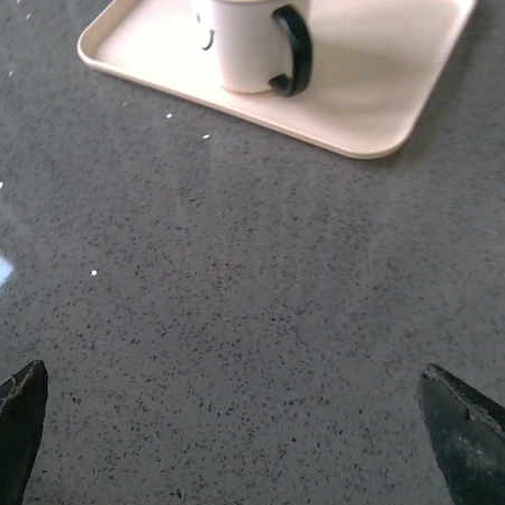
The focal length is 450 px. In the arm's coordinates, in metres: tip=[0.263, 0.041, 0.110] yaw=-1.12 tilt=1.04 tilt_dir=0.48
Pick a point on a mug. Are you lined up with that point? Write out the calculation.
Mug: at (258, 39)
Going straight down, the gripper lands at: (223, 465)
Gap right in the image: about 0.026 m
Gap up in the image: about 0.244 m
Image right, in the arm's axes = (cos(yaw), sin(yaw)) = (cos(-1.12), sin(-1.12)) = (0.436, -0.900)
Image up, in the arm's axes = (-sin(yaw), cos(yaw)) = (0.900, 0.436)
Move = gap right * image right + gap up * image up = 0.026 * (0.436, -0.900) + 0.244 * (0.900, 0.436) = (0.231, 0.083) m
New position = tip + move = (0.263, 0.041) + (0.231, 0.083) = (0.494, 0.124) m
Length of the move = sqrt(0.231^2 + 0.083^2) = 0.245 m
Lined up (within 0.02 m)? 0.245 >= 0.02, so no
